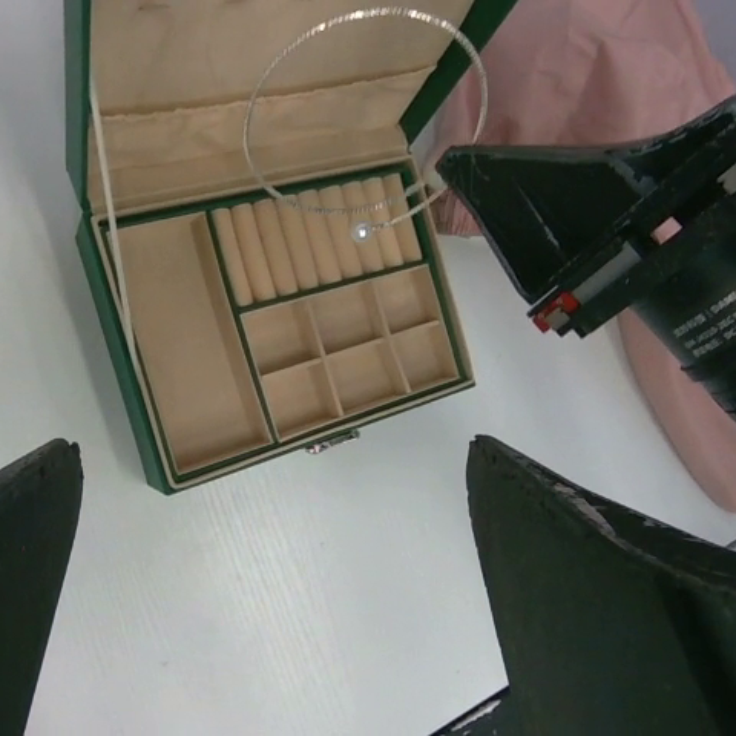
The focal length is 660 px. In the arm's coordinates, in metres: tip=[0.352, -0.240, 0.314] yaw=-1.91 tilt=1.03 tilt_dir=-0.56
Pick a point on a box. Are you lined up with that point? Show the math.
Box: pixel (299, 338)
Going straight down, the gripper lands at: (115, 447)
Offset right in the image ≈ 0.109 m
Offset up in the image ≈ 0.068 m
Image right, in the arm's axes = (cos(yaw), sin(yaw)) = (cos(-1.91), sin(-1.91)) = (-0.333, -0.943)
Image up, in the arm's axes = (-sin(yaw), cos(yaw)) = (0.943, -0.333)
Move = offset right * image right + offset up * image up = 0.109 * (-0.333, -0.943) + 0.068 * (0.943, -0.333) = (0.028, -0.125) m
Goal = tip + move = (0.352, -0.240) + (0.028, -0.125) = (0.380, -0.365) m
Distance to move = sqrt(0.028^2 + (-0.125)^2) = 0.128 m
Lined up (within 0.02 m)? 0.128 >= 0.02, so no
